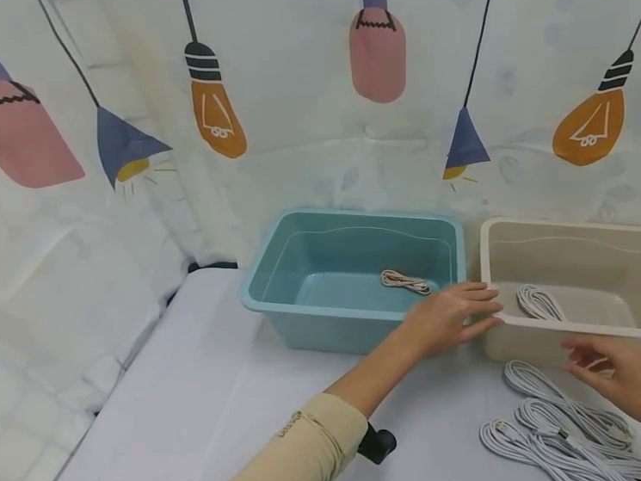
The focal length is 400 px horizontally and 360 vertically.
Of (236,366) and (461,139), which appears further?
(236,366)

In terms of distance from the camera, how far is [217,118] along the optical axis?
583mm

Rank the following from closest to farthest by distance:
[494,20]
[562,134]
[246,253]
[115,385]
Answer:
[494,20] → [562,134] → [115,385] → [246,253]

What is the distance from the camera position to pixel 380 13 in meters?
0.465

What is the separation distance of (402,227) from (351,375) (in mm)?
321

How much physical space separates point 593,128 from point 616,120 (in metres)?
0.037

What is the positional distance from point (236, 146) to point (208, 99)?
0.247 ft

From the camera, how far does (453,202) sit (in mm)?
638

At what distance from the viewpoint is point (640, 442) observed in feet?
1.625

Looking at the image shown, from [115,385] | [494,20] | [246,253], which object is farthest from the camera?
[246,253]

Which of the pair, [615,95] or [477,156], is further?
[477,156]

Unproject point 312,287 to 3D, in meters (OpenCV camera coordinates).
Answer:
(-0.013, 0.102, 0.798)

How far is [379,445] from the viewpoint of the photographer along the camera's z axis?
42.5 cm

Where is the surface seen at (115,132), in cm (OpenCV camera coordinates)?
(-28.9, -17.4, 63.6)

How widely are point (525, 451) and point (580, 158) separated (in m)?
0.463

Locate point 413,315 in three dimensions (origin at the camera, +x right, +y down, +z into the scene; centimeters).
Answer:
(11.5, 10.4, 48.7)

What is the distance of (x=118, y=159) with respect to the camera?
0.657m

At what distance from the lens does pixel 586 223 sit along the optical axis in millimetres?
623

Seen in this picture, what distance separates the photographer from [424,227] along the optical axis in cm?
66.7

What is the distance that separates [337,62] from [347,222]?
0.964 ft

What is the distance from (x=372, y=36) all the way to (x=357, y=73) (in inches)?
2.28

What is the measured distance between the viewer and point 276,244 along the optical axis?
677mm

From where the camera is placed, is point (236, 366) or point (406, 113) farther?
point (236, 366)
